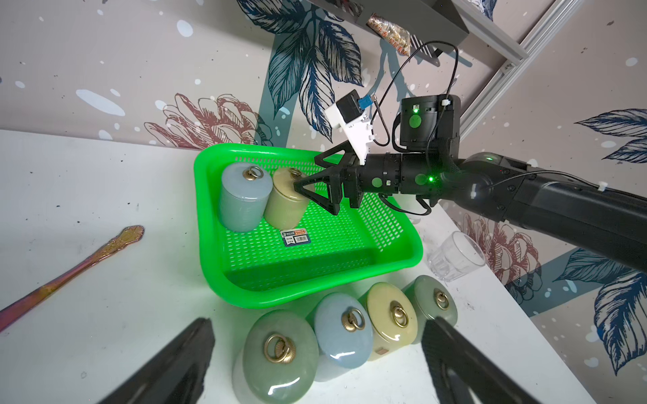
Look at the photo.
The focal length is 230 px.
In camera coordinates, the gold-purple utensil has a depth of 32.6 cm.
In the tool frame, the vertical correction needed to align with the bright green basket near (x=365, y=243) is 22.4 cm down.
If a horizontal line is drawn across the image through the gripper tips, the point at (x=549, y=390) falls below it.
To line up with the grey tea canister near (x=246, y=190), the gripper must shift left.
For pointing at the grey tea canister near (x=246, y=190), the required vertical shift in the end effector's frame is down.
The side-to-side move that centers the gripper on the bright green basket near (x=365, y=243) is 10.1 cm right.
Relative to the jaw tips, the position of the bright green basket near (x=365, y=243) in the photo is higher.
